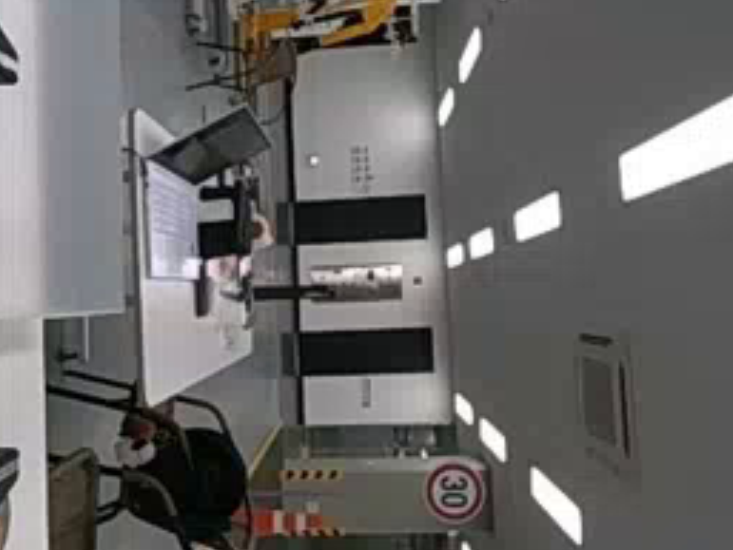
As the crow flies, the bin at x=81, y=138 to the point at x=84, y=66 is 0.07 meters.
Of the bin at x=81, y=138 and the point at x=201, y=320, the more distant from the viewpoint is the point at x=201, y=320.
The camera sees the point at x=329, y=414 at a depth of 7.49 meters.
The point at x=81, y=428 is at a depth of 2.35 meters.
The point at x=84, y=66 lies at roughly 0.56 meters from the camera.
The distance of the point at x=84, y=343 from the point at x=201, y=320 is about 0.95 meters.
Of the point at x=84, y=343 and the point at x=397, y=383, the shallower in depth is the point at x=84, y=343.
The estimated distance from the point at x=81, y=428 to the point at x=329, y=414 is 5.29 meters.
